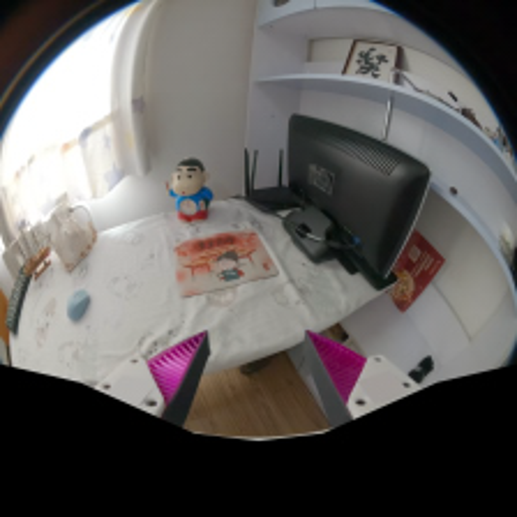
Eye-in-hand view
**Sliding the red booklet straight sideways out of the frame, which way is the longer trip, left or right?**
Left

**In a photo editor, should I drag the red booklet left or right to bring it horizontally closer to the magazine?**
Left

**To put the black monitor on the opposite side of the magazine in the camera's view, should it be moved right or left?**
Left

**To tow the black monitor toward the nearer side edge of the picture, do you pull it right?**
Yes

